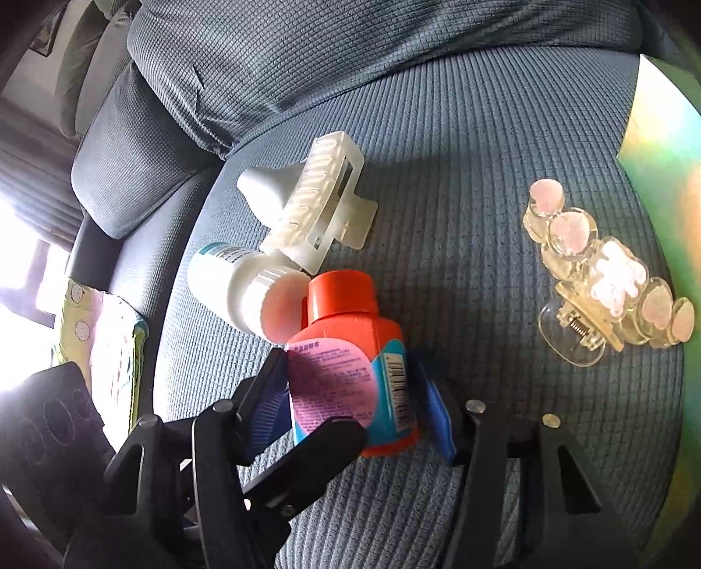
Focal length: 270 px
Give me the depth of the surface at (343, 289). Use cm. ~11.4 centimeters
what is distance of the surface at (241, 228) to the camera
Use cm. ~25.0 centimeters
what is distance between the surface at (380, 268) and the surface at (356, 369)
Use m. ~0.066 meters
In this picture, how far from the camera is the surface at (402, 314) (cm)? ~13.2 centimeters
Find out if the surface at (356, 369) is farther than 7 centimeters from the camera yes
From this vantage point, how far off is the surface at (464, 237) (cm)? ~12.7 centimeters
